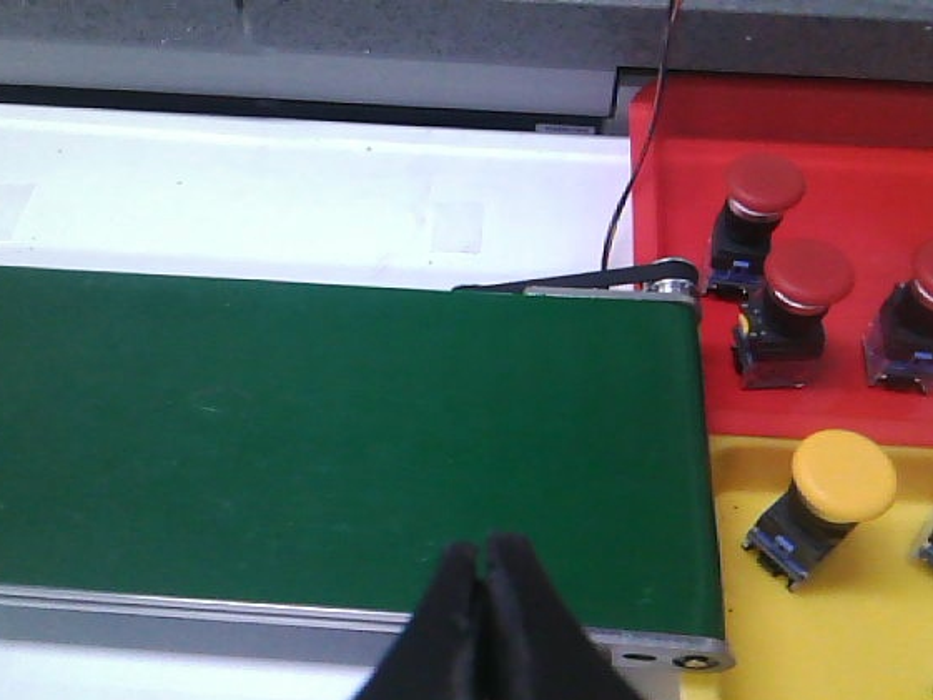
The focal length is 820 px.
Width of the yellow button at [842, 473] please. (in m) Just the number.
0.037
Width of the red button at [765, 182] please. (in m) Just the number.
0.036
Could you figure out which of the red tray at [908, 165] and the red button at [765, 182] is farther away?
red tray
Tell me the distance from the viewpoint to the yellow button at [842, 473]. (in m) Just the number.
0.308
